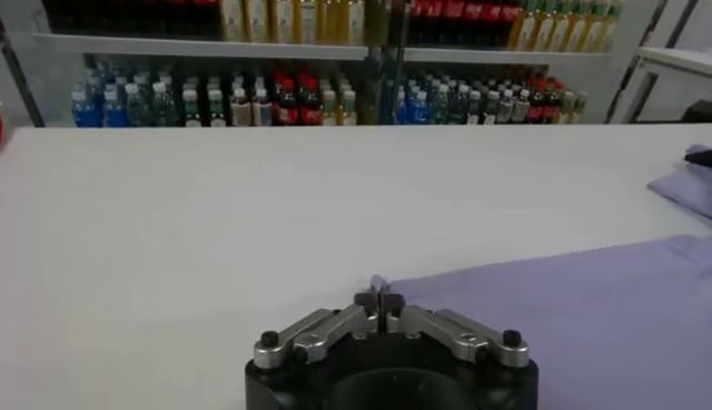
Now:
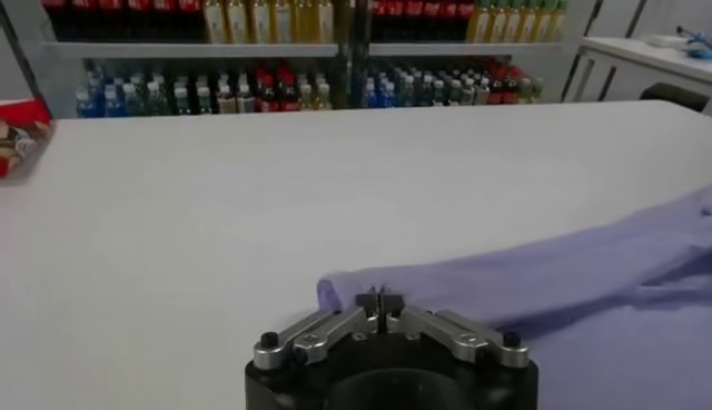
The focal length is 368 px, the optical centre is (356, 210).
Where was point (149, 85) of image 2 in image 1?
[155, 85]
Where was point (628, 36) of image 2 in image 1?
[670, 46]
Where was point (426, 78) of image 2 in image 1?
[461, 88]
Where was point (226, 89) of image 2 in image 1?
[240, 93]
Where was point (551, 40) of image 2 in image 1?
[599, 50]
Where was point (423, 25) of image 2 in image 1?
[462, 28]
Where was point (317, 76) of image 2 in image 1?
[342, 81]
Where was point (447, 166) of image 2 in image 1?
[573, 218]
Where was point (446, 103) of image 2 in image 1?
[482, 116]
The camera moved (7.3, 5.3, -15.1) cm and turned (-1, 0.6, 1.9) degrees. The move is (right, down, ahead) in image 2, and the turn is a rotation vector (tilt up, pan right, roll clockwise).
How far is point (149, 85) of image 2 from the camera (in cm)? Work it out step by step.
In image 1: (155, 85)
Lens distortion: small
Corrected for the turn = (155, 85) rotated by (1, -0.6, -1.9) degrees = (145, 84)
Shift in x = 145 - 149 = -4 px, too small to triangulate
Estimated depth ≈ 121.7 cm
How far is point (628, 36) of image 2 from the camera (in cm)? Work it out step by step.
In image 1: (670, 46)
Lens distortion: small
Corrected for the turn = (670, 46) rotated by (1, -0.6, -1.9) degrees = (660, 29)
Shift in x = 660 - 628 = 32 px
Pixels from centre = 660 - 356 = 304 px
Depth = (focal length × move right - pixels from centre × move ahead) / shift = (368 × 7.3 - 304 × (-15.1)) / 32 = (2686.4 - (-4590.4)) / 32 = 7276.8 / 32 = 227.4 cm
